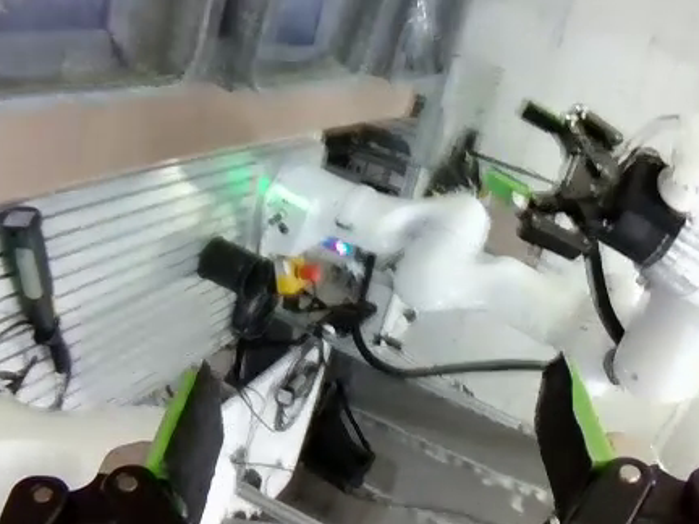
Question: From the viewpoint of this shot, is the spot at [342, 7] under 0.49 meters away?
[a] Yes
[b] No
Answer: [b] No

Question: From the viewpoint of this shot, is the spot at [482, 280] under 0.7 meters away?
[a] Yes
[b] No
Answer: [b] No

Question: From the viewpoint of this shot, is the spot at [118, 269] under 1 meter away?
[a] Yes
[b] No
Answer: [a] Yes

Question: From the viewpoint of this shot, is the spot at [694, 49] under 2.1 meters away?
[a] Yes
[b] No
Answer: [b] No

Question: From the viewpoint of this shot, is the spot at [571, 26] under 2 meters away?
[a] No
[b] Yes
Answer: [a] No

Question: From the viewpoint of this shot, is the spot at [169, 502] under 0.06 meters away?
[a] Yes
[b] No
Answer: [b] No

